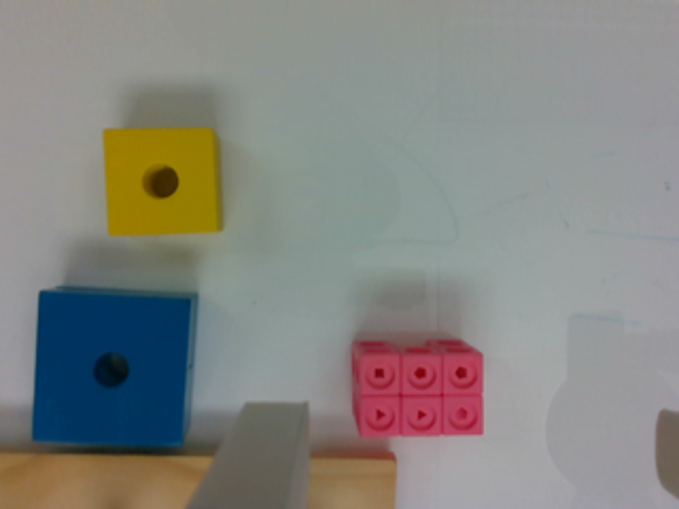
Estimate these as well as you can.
pixel <357, 189> distance to camera (inches): 13.5
range to pixel <342, 412> (inches): 13.5
pixel <389, 34> depth from viewpoint (inches): 13.5
pixel <406, 138> range from camera (inches): 13.5
pixel <262, 285> camera depth (inches): 13.4
distance from pixel <389, 34> to pixel <406, 138> (inches): 2.2
measured depth of pixel <79, 153> (inches): 13.1
